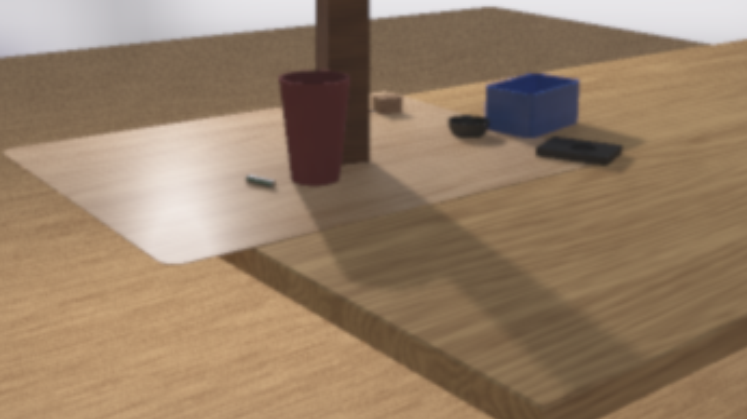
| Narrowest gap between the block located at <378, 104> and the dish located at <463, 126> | 11.0 centimeters |
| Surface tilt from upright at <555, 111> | 0° |
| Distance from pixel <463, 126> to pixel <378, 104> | 16.1 centimeters |
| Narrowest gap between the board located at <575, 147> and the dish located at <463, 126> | 8.0 centimeters |
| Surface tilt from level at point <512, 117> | 90° |
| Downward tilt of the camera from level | 19° |
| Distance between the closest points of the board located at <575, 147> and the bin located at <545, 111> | 3.2 centimeters |
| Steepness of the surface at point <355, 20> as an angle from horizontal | 90° |
